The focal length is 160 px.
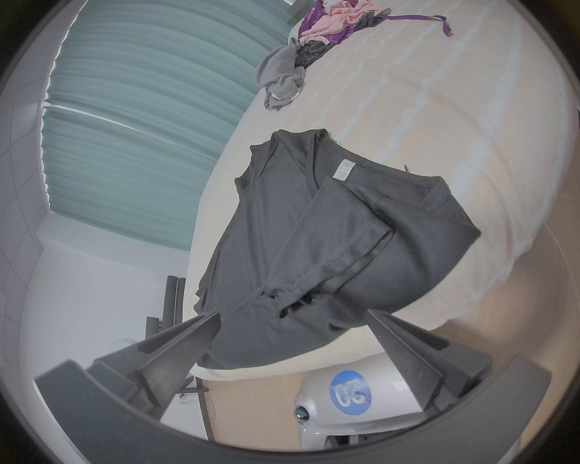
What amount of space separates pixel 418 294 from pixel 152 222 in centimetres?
269.3

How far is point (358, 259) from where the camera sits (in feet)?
0.398

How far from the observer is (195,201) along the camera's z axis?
1.868 metres

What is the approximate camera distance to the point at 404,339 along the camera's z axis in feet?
0.168

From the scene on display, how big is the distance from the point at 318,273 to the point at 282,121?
0.382 m

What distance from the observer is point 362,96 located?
0.173 m

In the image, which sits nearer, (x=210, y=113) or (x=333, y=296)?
(x=333, y=296)

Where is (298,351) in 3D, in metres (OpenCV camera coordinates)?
(0.009, 0.126, 0.146)

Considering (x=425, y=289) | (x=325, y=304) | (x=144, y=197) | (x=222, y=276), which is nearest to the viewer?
(x=425, y=289)

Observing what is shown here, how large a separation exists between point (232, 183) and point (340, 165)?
0.455m

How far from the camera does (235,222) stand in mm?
381

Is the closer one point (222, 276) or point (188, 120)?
point (222, 276)

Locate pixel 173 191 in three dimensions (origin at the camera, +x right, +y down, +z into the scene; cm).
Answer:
(-142.1, -49.4, 167.7)

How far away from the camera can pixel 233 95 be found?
117.0 cm

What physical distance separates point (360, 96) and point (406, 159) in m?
0.139

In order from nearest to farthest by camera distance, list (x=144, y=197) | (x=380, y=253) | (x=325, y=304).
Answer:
(x=380, y=253) → (x=325, y=304) → (x=144, y=197)

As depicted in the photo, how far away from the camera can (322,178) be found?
0.191 metres

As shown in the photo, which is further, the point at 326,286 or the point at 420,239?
the point at 326,286

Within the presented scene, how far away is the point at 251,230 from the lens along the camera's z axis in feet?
0.974

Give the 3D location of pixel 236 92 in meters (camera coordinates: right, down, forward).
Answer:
(-0.489, -1.289, 1.155)

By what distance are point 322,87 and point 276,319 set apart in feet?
1.383

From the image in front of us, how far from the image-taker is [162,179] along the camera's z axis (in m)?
1.520

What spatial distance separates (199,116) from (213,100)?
0.203 metres
